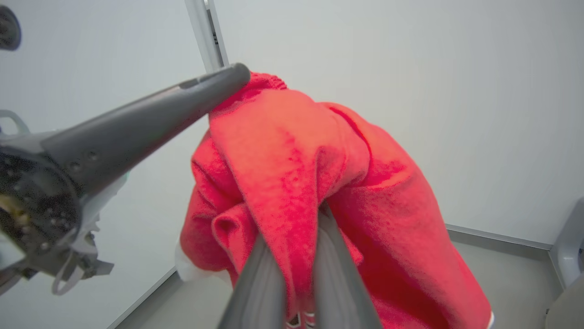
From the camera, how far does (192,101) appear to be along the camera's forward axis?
0.101 metres

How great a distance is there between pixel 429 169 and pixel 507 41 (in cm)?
32.0

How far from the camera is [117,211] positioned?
527 millimetres

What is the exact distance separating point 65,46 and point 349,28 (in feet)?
1.994

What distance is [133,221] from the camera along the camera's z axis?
1.835 feet

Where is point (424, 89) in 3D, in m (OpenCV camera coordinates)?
(0.319, -0.219, 0.530)

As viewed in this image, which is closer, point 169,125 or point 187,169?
point 169,125

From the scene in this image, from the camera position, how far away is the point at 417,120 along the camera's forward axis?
0.575 metres

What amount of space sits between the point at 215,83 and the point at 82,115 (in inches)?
20.99

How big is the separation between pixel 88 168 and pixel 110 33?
1.930ft

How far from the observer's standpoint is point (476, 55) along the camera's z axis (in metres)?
0.451

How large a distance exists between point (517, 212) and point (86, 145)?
2.685 feet

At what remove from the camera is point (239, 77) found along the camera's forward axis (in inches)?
4.37

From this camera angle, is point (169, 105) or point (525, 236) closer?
point (169, 105)

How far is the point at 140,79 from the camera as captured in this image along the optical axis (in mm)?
530

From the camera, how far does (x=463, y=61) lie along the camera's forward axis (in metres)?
0.467

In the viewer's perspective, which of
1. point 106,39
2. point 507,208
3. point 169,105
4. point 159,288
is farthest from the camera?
point 159,288

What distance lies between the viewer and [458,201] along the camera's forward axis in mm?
622

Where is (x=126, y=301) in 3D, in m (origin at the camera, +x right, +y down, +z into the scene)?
(-0.425, 0.312, 0.555)

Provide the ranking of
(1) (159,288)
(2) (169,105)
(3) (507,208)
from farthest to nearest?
(1) (159,288) > (3) (507,208) > (2) (169,105)

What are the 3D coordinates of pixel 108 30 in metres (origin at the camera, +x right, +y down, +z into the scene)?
(-0.398, -0.323, 0.462)

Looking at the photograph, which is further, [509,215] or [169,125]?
[509,215]

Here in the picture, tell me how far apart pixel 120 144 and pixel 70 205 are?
3.1cm
